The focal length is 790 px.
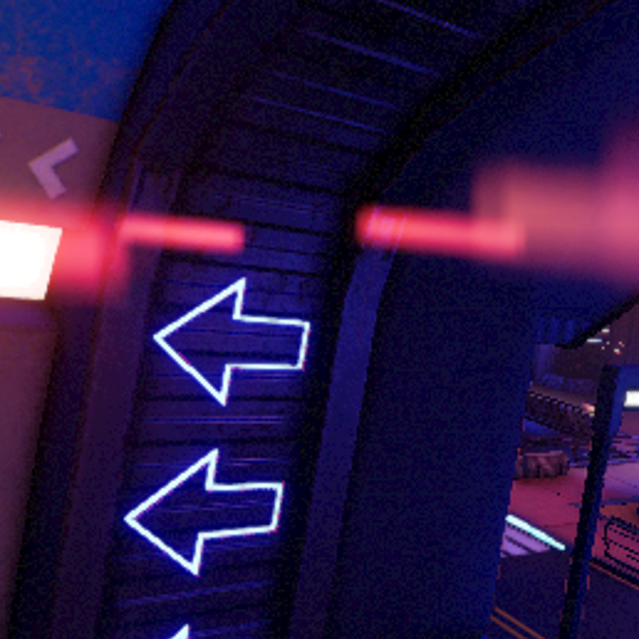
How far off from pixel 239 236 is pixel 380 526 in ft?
10.9

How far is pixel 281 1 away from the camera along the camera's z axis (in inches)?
170

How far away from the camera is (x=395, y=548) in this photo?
8036 millimetres

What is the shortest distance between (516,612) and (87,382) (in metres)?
18.0

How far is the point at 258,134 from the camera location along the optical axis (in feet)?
18.8

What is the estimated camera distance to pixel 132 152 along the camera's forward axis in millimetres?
5168

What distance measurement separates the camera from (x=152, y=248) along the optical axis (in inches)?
218

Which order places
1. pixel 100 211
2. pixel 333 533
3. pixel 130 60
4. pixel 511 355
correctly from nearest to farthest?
1. pixel 130 60
2. pixel 100 211
3. pixel 333 533
4. pixel 511 355

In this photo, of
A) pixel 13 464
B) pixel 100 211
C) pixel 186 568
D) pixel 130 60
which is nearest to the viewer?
pixel 130 60

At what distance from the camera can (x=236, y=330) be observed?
21.1ft

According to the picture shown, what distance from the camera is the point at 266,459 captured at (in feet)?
22.5

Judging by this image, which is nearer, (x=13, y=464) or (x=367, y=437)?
(x=13, y=464)

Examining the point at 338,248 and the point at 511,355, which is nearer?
the point at 338,248

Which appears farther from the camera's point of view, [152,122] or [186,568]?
[186,568]

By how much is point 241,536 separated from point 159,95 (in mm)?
3781

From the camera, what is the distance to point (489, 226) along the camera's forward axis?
298 inches

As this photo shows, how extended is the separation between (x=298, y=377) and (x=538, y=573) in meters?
19.1

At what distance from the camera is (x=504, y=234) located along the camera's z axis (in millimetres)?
7748

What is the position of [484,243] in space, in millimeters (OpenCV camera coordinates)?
(1580, -765, 7701)

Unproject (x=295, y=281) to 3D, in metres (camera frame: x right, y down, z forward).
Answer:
(-0.21, -0.35, 6.67)

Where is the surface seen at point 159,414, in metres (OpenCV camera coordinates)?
(-1.24, 0.70, 6.17)

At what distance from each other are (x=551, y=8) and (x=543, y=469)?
29.8 m

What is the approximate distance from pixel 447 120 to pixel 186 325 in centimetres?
253
